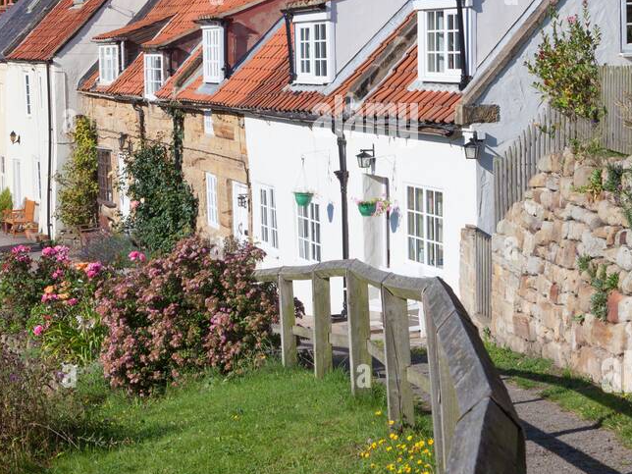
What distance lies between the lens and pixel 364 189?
57.3 feet

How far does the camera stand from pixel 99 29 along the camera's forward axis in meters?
31.7

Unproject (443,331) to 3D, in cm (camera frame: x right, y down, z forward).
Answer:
(59, 43, 539)

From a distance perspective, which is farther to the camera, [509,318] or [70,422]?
[509,318]

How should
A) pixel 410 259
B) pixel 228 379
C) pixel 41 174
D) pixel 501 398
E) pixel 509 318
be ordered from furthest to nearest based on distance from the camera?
pixel 41 174
pixel 410 259
pixel 509 318
pixel 228 379
pixel 501 398

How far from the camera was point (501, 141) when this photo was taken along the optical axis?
15254 mm

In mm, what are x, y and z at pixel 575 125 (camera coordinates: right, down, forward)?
(3404, -1465, 15170)

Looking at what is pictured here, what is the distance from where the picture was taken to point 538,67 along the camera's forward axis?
15392 mm

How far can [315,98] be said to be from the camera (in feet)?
61.3

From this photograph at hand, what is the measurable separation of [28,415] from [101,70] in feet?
71.4

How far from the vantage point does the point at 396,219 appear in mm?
17152

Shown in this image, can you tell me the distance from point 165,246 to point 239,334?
442 inches

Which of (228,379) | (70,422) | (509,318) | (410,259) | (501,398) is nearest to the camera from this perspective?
(501,398)

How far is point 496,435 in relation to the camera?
3.62m

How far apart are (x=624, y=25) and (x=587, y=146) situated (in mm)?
4227

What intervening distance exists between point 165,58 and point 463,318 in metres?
20.9

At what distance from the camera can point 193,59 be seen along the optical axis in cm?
2492

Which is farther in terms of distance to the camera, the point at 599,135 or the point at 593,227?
the point at 599,135

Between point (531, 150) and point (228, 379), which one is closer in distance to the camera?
point (228, 379)

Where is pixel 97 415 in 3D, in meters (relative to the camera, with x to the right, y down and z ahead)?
(-1.97, 1.61, 10.81)

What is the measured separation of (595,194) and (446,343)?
7328 millimetres

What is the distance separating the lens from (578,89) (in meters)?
15.2

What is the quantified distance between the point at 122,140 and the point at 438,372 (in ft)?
74.9
